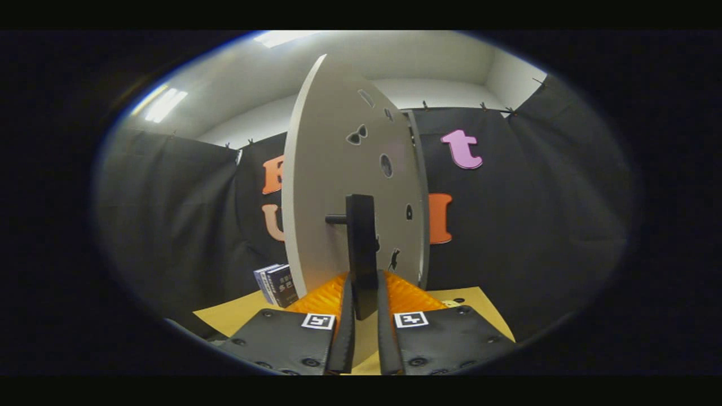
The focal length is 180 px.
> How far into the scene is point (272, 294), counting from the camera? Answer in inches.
25.3 inches from the camera.
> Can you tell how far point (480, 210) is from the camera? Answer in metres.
Depth: 0.763 metres.
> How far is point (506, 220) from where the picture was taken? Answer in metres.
Depth: 0.725 metres.
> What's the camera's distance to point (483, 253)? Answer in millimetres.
About 756 millimetres.
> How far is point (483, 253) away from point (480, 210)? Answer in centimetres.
~24.5 centimetres
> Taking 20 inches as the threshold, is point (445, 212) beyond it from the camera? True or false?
True.
